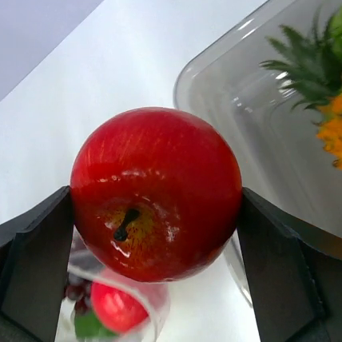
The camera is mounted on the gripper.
To grasp the red apple seen at (156, 192), what opening width is needed?
Approx. 6.8 cm
What's the depth to the red apple seen at (156, 192)?
Approx. 11.0 cm
